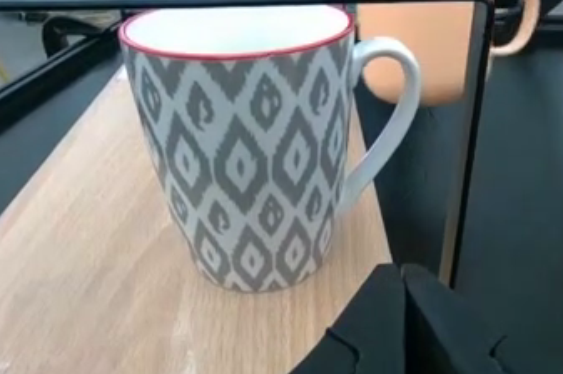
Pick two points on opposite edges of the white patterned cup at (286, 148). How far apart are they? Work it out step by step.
Real span: about 10.0 cm
Edge pixels: (150, 152), (396, 145)
Span in pixels = sqrt((396 - 150)^2 + (152 - 145)^2) = 246 px
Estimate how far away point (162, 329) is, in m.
0.216
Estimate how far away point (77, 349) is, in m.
0.207
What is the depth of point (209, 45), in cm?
17.5
